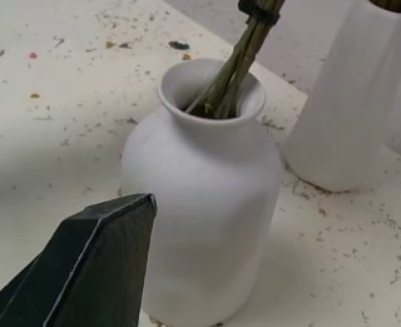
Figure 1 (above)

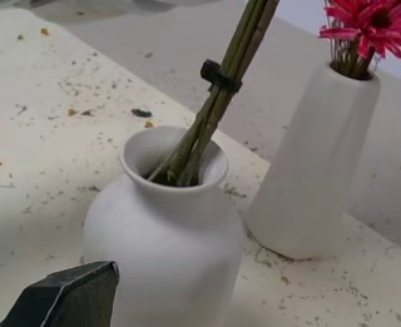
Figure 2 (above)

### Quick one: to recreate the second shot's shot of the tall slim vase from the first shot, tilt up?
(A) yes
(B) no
(A)

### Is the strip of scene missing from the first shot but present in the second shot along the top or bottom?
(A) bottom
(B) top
(B)

